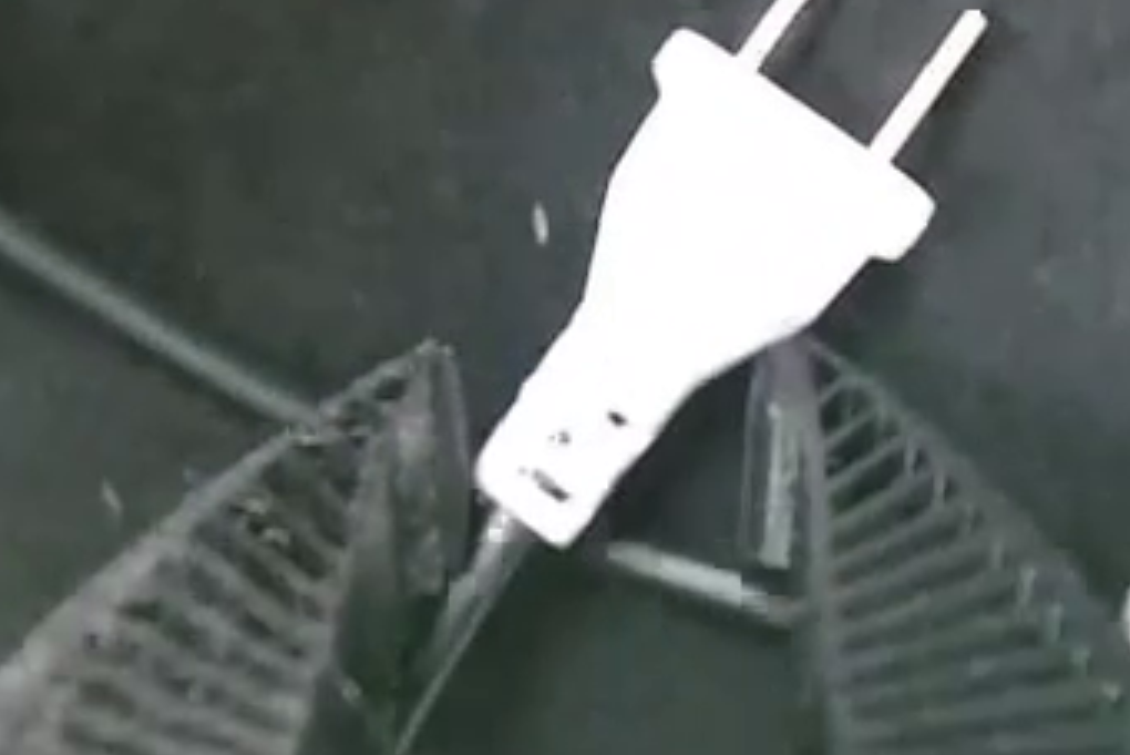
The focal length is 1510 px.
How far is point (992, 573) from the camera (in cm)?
9.8
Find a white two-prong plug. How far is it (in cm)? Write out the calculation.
Position in the image: (726, 227)
Opposite edges: (605, 192), (837, 295)
Apparent size = √((837 - 605)² + (295 - 192)²) = 254 px
Actual size ≈ 2.0 cm
Depth = focal length · actual size / apparent size = 1510 · 2.0 / 254 = 11.9 cm
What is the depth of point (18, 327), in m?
0.137
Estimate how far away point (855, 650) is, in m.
0.093
